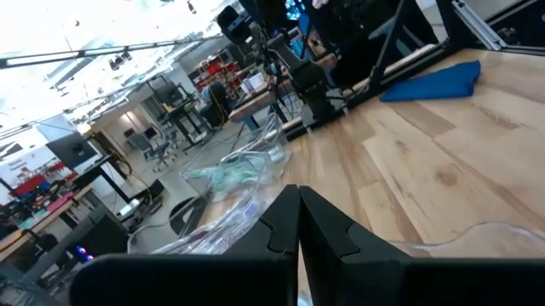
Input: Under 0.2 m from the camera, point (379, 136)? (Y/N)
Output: N.
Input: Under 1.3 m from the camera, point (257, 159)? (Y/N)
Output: Y.
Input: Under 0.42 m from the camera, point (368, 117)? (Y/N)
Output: N.
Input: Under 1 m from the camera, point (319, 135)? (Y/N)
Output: Y.
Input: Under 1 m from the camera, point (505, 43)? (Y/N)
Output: Y.
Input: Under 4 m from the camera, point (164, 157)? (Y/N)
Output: N.
